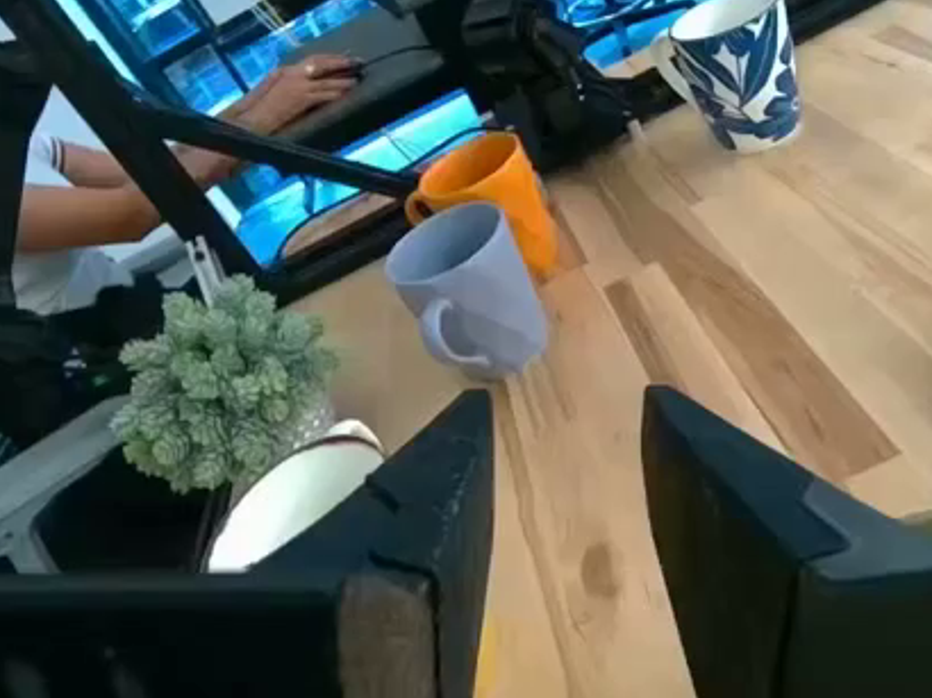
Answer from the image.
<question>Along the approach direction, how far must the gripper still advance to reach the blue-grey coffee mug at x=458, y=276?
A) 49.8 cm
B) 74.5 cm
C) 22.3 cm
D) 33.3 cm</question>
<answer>D</answer>
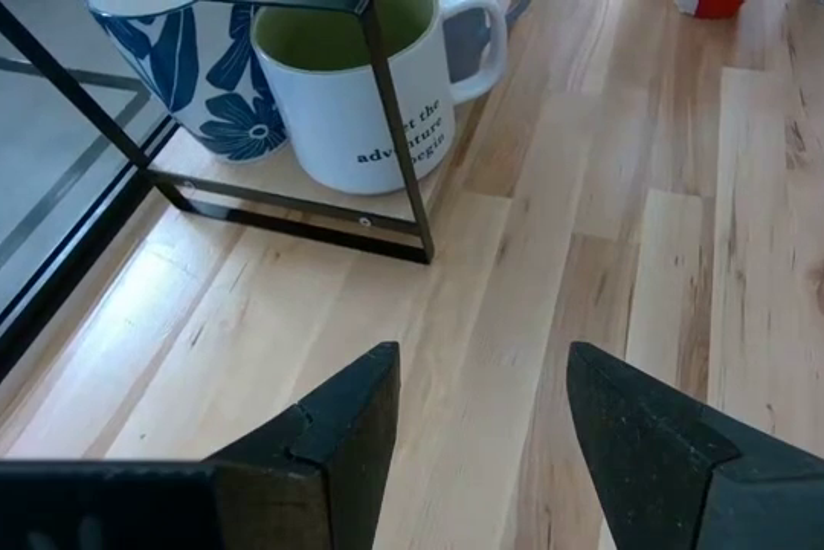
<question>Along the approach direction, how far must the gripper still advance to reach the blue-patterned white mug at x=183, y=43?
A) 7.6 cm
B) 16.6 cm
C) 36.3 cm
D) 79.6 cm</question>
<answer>B</answer>
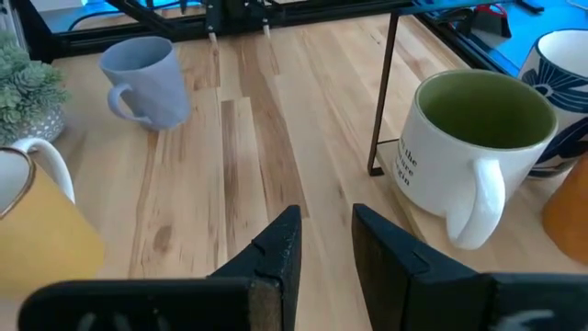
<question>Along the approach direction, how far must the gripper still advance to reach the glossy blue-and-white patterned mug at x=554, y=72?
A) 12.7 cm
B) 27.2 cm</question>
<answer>A</answer>
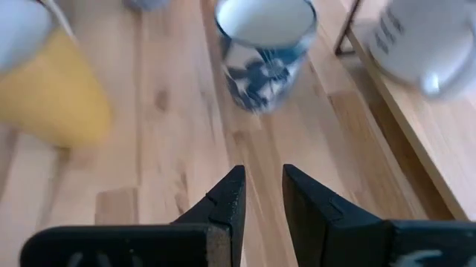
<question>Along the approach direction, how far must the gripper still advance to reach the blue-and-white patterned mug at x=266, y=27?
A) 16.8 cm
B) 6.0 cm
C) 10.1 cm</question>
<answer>A</answer>
